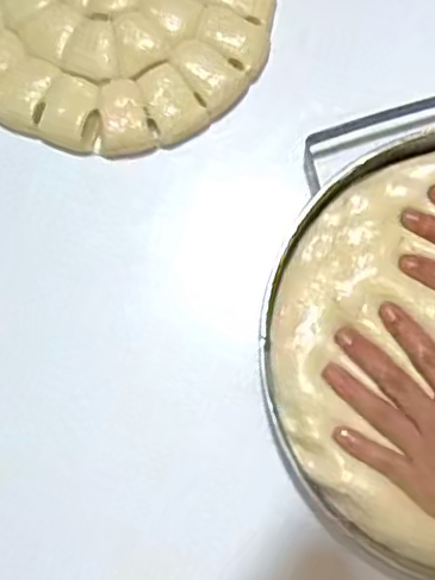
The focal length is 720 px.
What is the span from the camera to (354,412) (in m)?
0.526

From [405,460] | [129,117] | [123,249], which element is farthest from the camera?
[123,249]

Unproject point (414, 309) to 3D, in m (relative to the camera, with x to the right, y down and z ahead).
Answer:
(0.147, 0.014, 0.532)

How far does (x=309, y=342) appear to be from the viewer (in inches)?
21.06

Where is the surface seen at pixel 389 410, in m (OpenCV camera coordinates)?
(0.123, 0.086, 0.521)

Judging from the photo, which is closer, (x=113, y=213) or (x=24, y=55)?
(x=24, y=55)

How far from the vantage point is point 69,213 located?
68.6 centimetres

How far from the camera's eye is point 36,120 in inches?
22.81

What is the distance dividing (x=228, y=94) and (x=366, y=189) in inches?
5.48

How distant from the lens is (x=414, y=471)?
51.2cm

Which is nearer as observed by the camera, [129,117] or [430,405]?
[430,405]

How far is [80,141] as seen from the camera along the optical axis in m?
0.581

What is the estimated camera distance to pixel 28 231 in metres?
0.666

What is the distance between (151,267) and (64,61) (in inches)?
8.58

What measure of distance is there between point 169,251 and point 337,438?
280mm

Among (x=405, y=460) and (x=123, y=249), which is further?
(x=123, y=249)

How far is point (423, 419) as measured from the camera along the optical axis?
1.689 feet

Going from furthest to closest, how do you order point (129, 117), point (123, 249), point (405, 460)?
point (123, 249)
point (129, 117)
point (405, 460)

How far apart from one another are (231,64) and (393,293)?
229mm

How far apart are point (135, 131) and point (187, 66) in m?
0.070

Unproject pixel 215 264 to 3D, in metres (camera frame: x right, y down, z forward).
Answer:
(-0.002, -0.026, 0.741)

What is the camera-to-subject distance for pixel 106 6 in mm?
584

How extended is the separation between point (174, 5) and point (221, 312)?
299 millimetres
